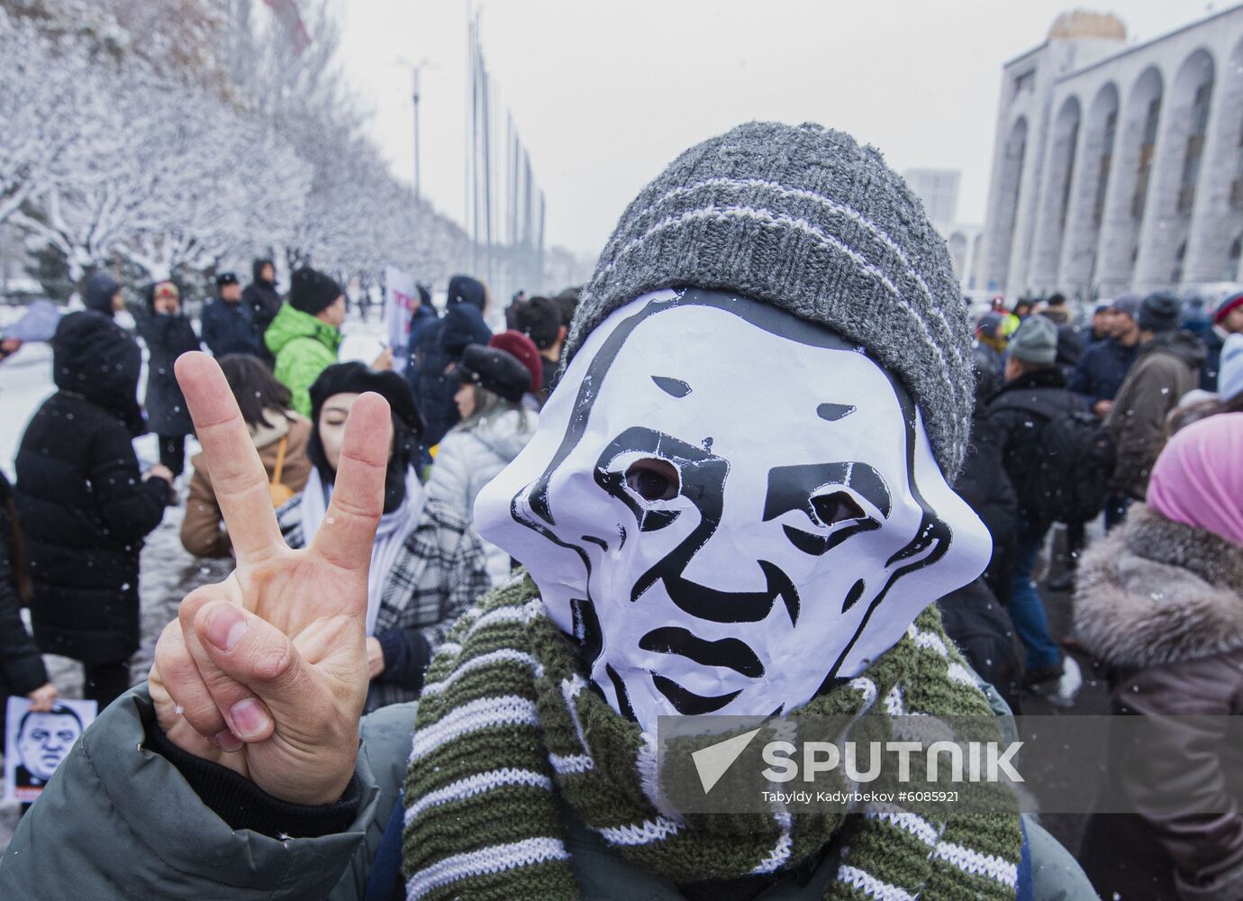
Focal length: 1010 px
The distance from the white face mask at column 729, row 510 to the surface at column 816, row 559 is 5.8 cm.
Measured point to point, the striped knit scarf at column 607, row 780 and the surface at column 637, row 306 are 27.8 cm apart.
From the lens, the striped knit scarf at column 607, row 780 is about 58.9 cm away.
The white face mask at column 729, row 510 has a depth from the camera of 54.9 cm.
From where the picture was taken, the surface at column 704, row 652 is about 56.0 cm away.
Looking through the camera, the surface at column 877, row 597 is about 58.2 cm away.
